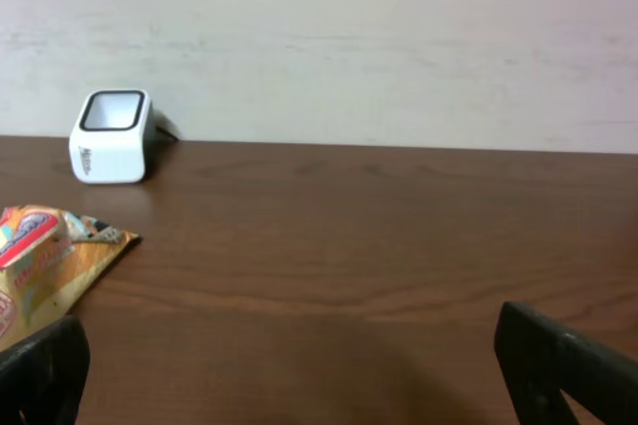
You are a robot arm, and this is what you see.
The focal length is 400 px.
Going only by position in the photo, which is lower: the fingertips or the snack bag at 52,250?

In the photo, the fingertips appear lower than the snack bag at 52,250.

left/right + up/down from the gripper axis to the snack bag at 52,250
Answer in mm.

In gripper coordinates, pointing the fingers straight at the snack bag at 52,250 calls for a shift of 179 mm to the left and 91 mm down.

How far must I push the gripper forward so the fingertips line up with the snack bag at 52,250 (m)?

The approach depth from the fingertips to the snack bag at 52,250 is about 0.191 m.

